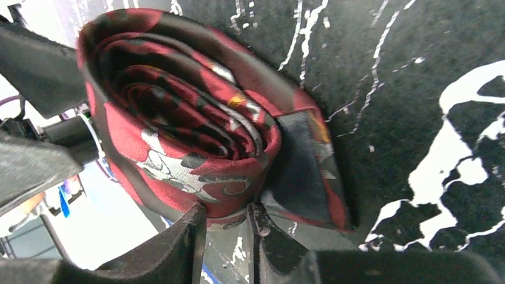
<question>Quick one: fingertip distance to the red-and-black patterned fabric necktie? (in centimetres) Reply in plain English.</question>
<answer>About 3.7 centimeters.</answer>
